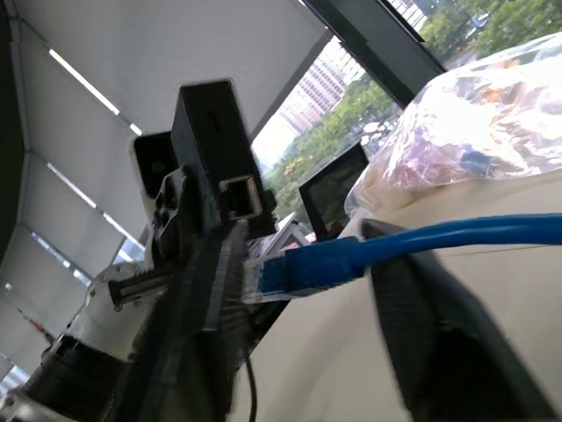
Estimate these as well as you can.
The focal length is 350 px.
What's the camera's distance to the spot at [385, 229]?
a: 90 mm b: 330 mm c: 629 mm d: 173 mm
a
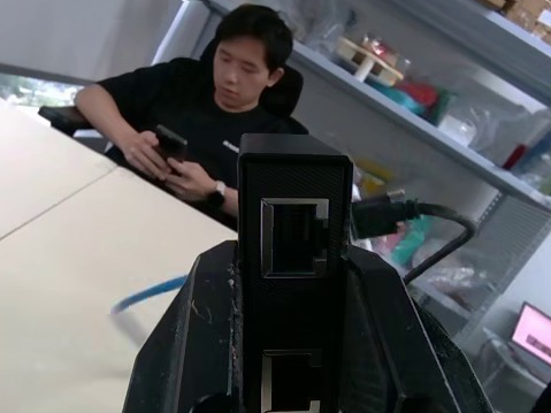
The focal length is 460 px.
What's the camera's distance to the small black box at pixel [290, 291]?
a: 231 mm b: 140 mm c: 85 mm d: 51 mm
c
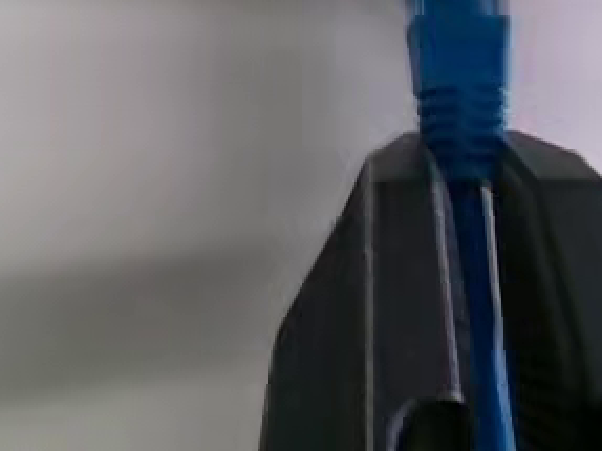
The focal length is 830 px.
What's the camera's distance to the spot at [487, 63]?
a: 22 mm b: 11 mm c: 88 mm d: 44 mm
c
